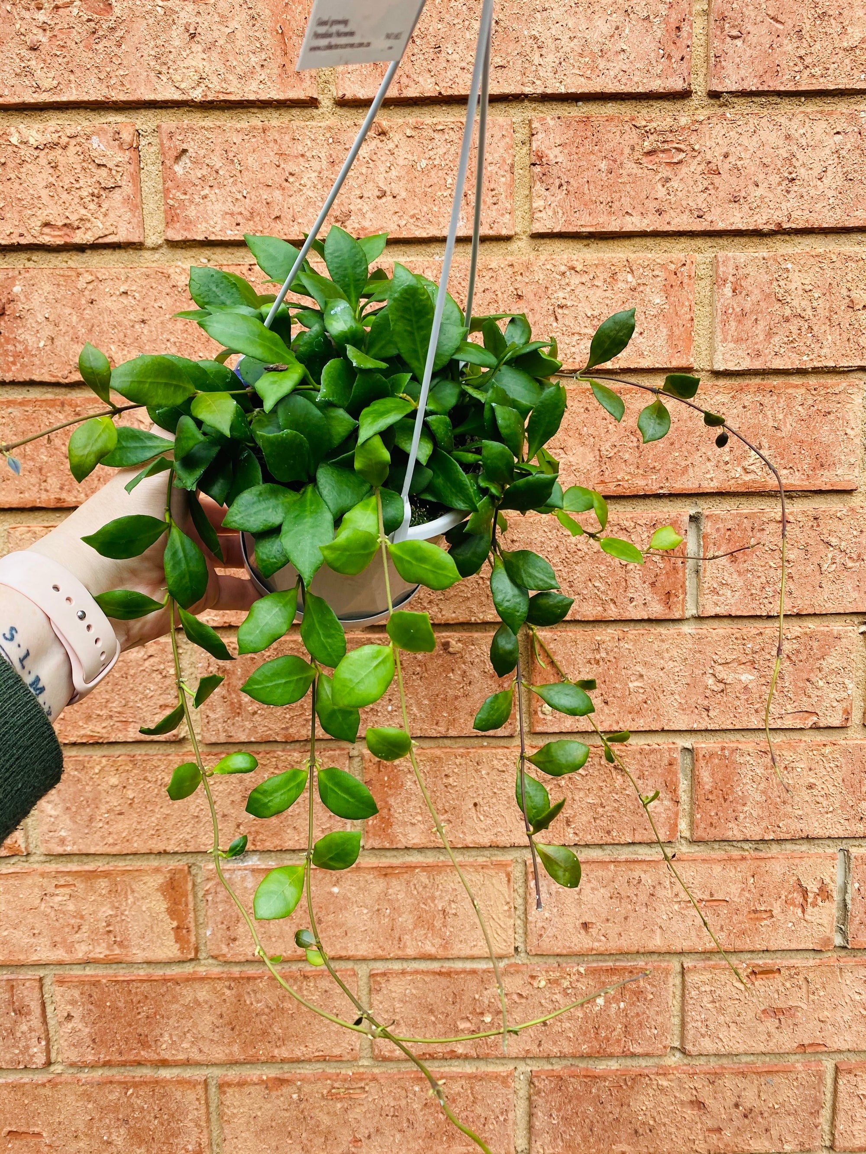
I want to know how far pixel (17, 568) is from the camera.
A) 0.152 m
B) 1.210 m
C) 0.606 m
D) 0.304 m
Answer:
C
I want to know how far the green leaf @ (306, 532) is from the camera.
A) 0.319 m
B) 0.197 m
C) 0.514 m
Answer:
C
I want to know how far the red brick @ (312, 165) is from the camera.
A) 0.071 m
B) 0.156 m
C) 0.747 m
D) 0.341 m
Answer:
C
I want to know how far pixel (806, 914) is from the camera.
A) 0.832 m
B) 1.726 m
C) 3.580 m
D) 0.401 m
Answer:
A
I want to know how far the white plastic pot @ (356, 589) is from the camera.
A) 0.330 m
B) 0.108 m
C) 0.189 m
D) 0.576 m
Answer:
D
